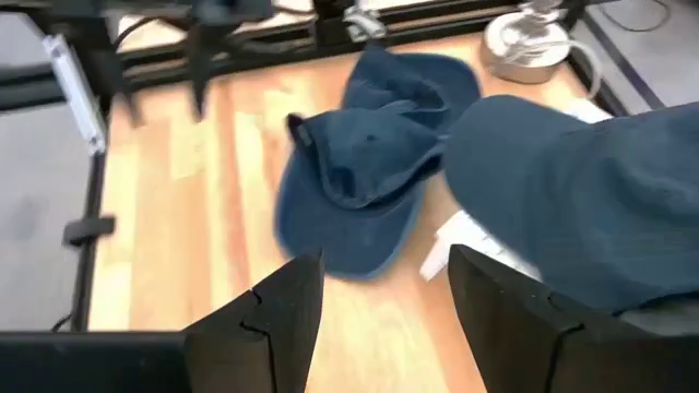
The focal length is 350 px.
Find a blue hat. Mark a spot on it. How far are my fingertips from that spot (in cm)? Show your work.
Where the fingertips would meet: pixel (384, 259), depth: about 10.9 cm
Blue hat: pixel (371, 187), depth: about 44.2 cm
Ahead = object depth - fingertip depth = 44.2 - 10.9 = 33.3 cm
Right of the fingertips: about 1.7 cm
Down from the fingertips: about -3.4 cm
Distance = sqrt(ahead^2 + right^2 + down^2) = sqrt(33.3^2 + 1.7^2 + (-3.4)^2) = 33.5 cm
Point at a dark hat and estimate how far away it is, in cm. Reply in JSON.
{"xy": [591, 197], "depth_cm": 22.9}
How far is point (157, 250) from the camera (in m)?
0.44
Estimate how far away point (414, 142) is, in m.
0.43
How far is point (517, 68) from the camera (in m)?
0.53
